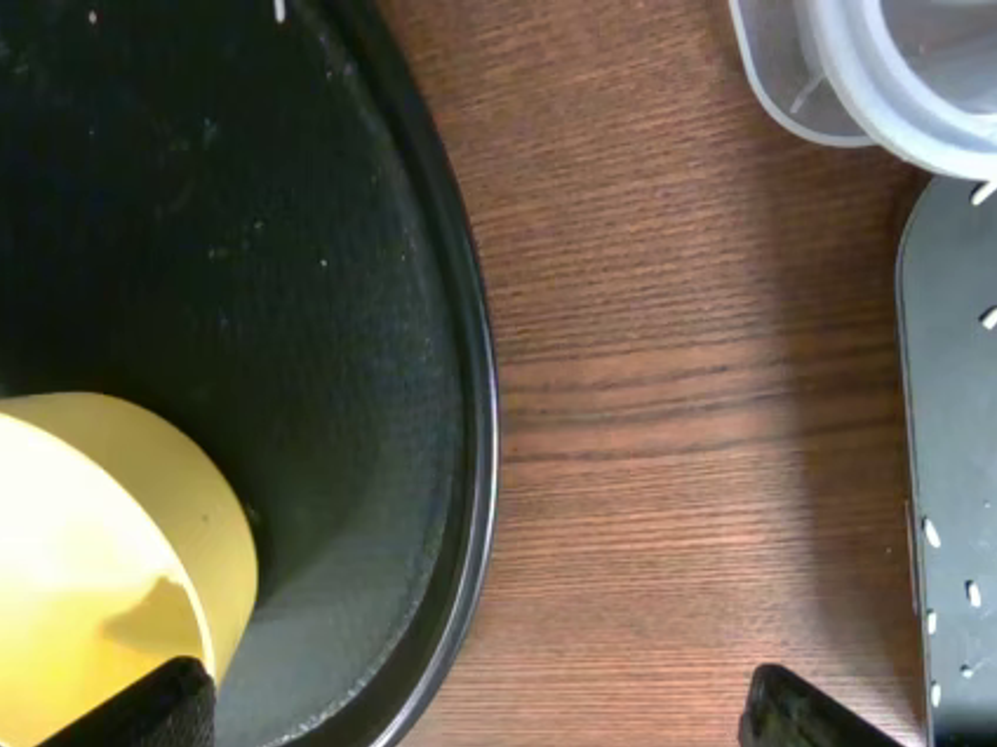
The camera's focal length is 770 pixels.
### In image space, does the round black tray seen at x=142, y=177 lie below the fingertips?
no

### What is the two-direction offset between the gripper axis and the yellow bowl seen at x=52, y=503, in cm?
13.4 cm left; 5.3 cm down

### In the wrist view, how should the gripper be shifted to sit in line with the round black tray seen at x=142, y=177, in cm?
8.9 cm left; 4.6 cm up

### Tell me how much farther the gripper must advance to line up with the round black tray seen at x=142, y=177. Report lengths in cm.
13.9 cm

